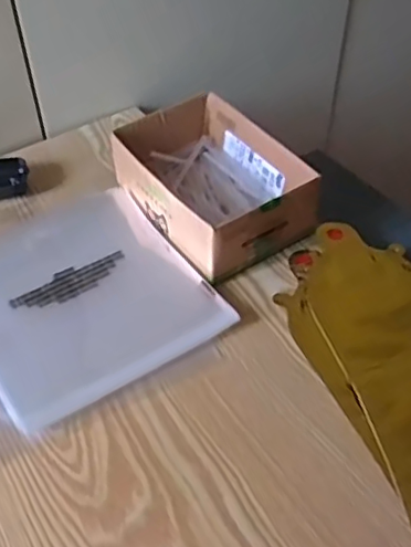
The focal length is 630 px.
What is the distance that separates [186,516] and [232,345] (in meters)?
0.154

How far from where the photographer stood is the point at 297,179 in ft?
1.999

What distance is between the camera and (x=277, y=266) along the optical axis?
1.995 ft

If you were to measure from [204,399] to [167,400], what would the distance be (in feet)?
0.099

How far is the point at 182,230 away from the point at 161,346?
0.111 m

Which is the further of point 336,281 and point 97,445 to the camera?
point 336,281

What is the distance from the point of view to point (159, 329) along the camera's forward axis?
0.551 m

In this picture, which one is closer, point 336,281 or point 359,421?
point 359,421

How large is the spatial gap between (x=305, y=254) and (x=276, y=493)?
0.801 ft

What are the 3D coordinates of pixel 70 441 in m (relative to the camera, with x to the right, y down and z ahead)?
(-0.105, 0.131, 0.477)

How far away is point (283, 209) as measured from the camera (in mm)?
580

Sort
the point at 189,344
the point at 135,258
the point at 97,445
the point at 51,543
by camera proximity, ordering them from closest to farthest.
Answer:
1. the point at 51,543
2. the point at 97,445
3. the point at 189,344
4. the point at 135,258

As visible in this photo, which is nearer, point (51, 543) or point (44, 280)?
point (51, 543)

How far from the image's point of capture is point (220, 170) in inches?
26.29

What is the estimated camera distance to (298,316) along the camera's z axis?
561mm

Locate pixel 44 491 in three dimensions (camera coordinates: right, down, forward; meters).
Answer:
(-0.118, 0.160, 0.449)

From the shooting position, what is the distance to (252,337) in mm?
547

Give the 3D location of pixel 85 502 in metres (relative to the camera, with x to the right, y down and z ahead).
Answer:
(-0.087, 0.165, 0.443)

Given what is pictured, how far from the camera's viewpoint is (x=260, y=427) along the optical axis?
1.600 feet

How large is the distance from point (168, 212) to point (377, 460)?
277mm

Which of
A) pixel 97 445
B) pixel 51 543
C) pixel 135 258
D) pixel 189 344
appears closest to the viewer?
pixel 51 543

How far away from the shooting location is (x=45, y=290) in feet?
1.885

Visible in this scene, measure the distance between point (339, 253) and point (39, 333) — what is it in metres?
0.292
